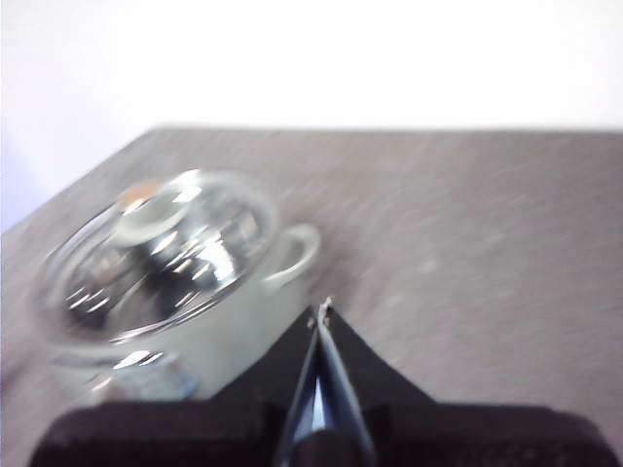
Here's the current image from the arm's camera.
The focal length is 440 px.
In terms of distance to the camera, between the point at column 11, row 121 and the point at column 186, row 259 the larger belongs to the point at column 11, row 121.
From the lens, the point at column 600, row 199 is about 546 mm away.
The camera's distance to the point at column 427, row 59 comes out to 697 mm.
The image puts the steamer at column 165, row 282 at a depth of 515 mm.
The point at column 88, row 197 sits 844 mm from the camera.
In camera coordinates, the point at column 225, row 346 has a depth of 378 mm.
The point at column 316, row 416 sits 396 mm from the camera.
